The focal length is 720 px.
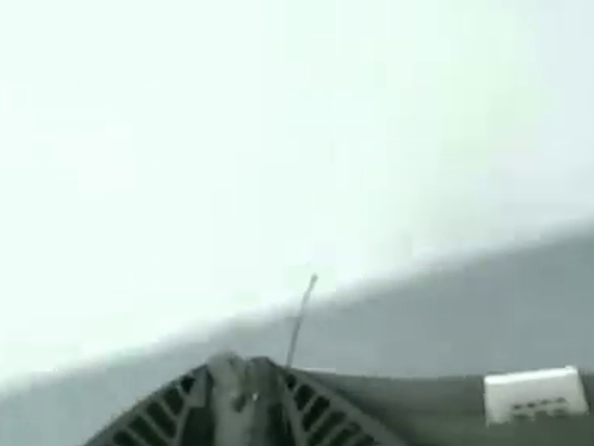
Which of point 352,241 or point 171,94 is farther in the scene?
point 352,241

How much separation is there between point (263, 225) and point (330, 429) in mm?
453

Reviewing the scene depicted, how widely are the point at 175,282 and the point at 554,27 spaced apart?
13.28 inches

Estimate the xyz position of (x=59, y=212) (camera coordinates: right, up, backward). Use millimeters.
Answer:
(-179, 8, -541)

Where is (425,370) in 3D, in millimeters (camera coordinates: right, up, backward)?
(90, -103, -500)

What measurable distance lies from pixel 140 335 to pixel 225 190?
0.156 m

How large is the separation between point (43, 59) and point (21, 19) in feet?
0.091

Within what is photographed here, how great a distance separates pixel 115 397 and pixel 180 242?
134 millimetres

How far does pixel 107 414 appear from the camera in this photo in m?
0.548

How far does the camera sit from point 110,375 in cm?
58.3

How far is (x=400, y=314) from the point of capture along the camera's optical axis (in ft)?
1.809

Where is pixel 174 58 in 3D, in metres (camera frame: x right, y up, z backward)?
(-0.082, 0.110, -0.490)

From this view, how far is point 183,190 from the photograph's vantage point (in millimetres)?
541

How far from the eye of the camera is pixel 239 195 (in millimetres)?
547

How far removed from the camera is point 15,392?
0.597 metres

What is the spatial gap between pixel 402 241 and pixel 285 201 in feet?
0.336

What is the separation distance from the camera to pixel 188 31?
0.482 meters

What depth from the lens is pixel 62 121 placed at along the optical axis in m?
0.505

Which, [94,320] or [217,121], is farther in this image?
[94,320]

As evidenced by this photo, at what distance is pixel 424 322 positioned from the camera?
53.9 centimetres

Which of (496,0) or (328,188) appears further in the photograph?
(328,188)
